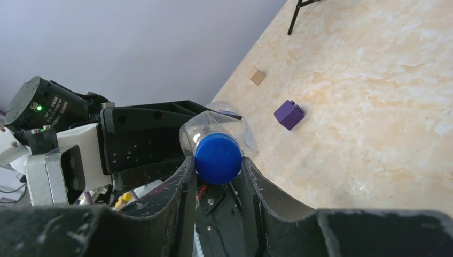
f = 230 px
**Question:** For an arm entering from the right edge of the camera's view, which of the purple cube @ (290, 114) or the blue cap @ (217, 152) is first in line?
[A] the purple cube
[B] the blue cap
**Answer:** [A]

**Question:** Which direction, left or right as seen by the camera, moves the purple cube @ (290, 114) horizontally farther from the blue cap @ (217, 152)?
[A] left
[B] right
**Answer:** [B]

